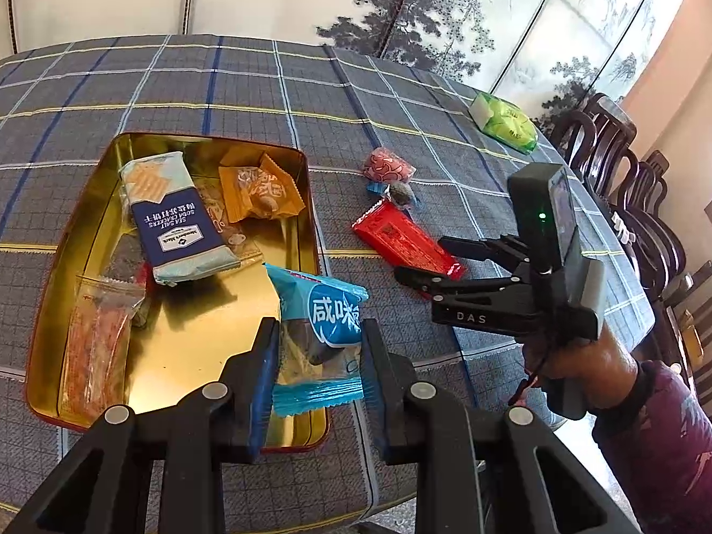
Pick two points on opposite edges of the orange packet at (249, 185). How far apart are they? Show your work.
Real span ≈ 6.4 cm
Edges: (221, 188), (294, 182)
Span in the image = sqrt((294 - 221)^2 + (188 - 182)^2) = 73 px
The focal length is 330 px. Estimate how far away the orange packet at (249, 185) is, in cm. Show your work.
Distance = focal length * real span / span in the image = 330 * 6.4 / 73 = 28.9 cm
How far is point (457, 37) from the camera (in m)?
0.756
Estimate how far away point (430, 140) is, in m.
0.468
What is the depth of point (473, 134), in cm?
53.6
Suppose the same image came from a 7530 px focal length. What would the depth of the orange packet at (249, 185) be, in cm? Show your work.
Distance = focal length * real span / span in the image = 7530 * 6.4 / 73 = 660.2 cm
